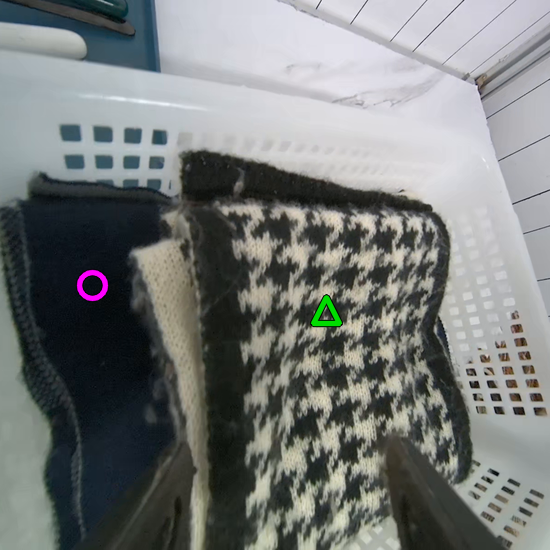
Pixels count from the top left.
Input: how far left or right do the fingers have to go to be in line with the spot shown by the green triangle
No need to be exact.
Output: 3 centimeters right
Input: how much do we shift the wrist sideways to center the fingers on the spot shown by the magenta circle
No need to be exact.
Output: 8 centimeters left
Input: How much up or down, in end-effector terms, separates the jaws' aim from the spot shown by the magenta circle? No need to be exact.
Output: 2 centimeters up
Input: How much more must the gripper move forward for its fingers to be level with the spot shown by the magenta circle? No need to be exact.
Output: 6 centimeters
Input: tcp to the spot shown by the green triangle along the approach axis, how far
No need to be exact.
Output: 8 centimeters
